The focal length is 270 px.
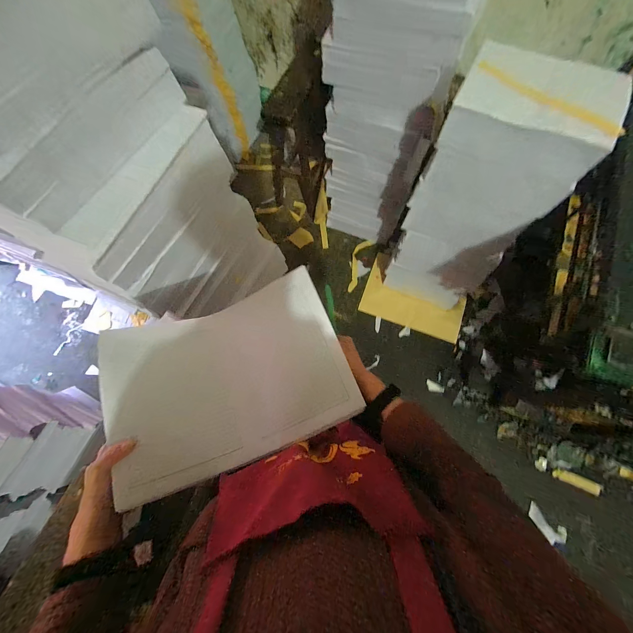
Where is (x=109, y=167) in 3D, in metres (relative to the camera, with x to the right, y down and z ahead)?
(-0.374, -0.270, 0.492)

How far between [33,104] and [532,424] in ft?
6.06

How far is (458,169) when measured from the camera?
86.3 centimetres

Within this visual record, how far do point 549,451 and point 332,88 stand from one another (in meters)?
1.81

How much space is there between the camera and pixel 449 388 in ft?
4.53

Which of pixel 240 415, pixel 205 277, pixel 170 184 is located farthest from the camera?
pixel 205 277

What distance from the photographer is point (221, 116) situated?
1.59m

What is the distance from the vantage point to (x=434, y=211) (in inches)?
40.31

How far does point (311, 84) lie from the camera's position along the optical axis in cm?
129.3

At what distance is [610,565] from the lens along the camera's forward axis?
3.851 feet

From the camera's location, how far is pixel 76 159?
0.45 metres

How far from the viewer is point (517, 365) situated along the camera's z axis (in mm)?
1354

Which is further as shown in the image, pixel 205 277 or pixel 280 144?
pixel 280 144

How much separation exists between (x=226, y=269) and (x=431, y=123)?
2.909 feet

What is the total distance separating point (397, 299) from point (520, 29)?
3.920 ft

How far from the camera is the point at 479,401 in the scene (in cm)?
134.3

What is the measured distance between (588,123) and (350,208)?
3.324ft

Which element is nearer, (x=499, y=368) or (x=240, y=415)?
(x=240, y=415)

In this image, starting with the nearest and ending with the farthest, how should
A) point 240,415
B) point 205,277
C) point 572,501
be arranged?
point 240,415 → point 205,277 → point 572,501

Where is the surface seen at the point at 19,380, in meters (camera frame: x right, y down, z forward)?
(-1.564, 0.340, 1.434)

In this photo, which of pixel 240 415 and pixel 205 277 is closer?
pixel 240 415

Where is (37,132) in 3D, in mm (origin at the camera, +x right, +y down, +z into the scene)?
(-402, -265, 392)

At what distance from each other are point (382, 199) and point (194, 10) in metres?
1.23
